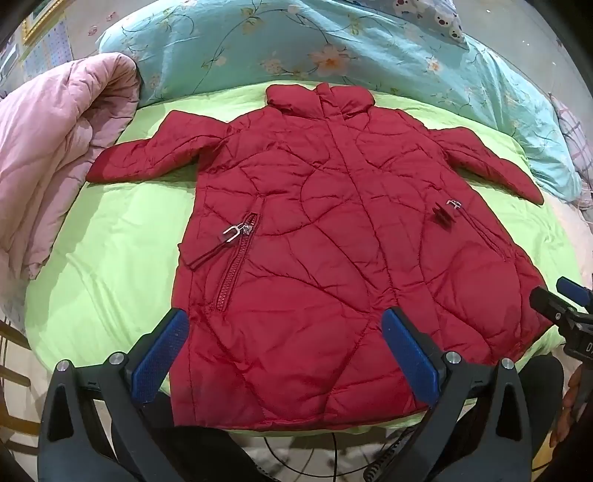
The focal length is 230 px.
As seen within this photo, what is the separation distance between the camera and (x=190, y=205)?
33.1 centimetres

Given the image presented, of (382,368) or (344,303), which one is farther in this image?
(344,303)

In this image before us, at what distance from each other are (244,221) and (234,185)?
6.4cm

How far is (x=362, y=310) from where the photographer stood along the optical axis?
213mm

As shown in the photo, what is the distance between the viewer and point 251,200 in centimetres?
29.8

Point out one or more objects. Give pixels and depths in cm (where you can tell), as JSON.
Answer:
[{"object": "red quilted coat", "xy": [315, 230], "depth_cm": 27.0}, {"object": "blue floral duvet", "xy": [297, 41]}, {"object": "pink quilt", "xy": [55, 148]}]

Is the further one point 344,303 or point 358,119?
point 358,119

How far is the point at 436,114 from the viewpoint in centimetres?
48.3

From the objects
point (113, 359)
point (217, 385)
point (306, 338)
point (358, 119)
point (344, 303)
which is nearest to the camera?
point (113, 359)

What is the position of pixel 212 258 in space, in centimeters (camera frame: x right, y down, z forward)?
(-8.1, 1.8, 24.1)

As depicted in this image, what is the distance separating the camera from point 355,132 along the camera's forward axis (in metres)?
0.413

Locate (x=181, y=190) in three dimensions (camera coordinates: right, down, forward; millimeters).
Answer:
(-176, -87, 350)

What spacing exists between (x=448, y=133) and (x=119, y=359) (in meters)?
0.574

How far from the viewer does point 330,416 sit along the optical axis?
0.501 ft

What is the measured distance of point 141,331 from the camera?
21.7 centimetres

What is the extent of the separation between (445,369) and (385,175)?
0.331 m

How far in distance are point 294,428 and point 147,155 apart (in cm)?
48.2

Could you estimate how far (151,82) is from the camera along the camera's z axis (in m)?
0.447
